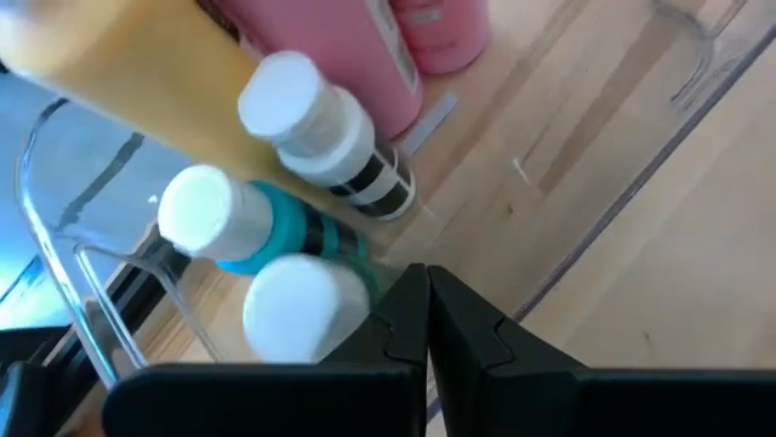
Prompt: If a sheet were pulled sideways across the picture so it covered the pink bottle @ (x=343, y=32) before the yellow bottle @ (x=138, y=56), which side would it come from, left or right?
Response: right

Prompt: Sweeping the gripper from the image's right edge toward its left edge, which object does it meet first, the pink bottle @ (x=343, y=32) or the yellow bottle @ (x=138, y=56)?
Response: the pink bottle

